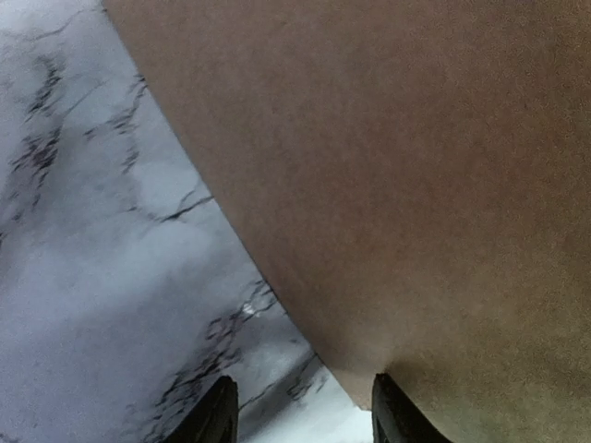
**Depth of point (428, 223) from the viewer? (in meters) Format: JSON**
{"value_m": 0.049}

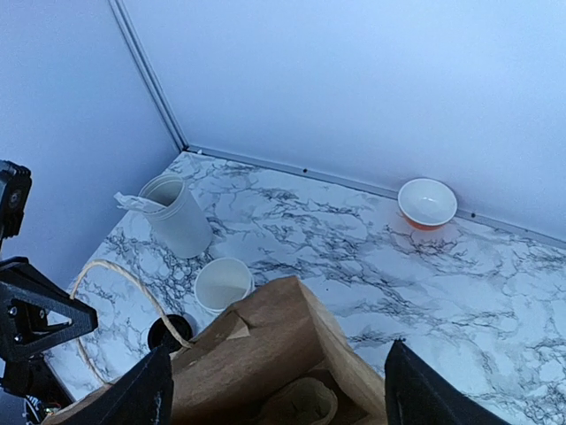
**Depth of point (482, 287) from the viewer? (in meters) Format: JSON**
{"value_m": 0.447}

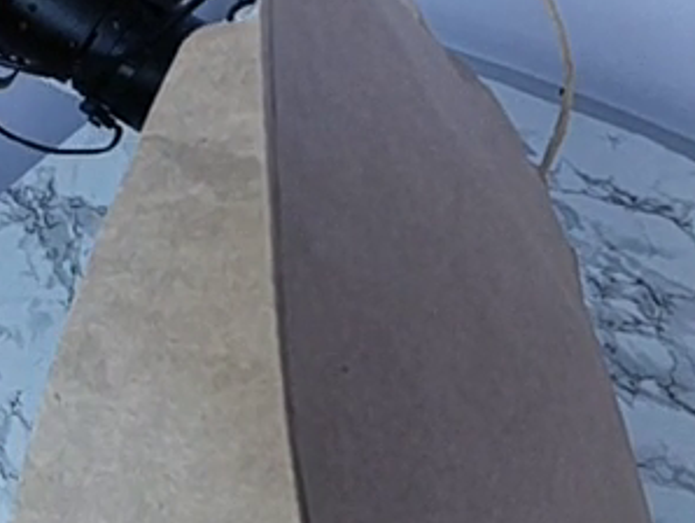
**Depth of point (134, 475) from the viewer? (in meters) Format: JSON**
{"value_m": 0.142}

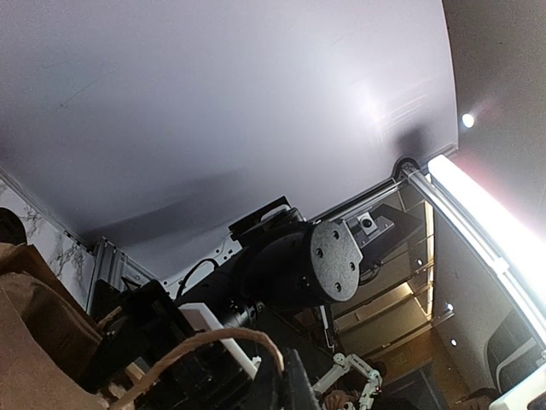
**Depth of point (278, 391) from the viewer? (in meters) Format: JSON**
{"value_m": 0.070}

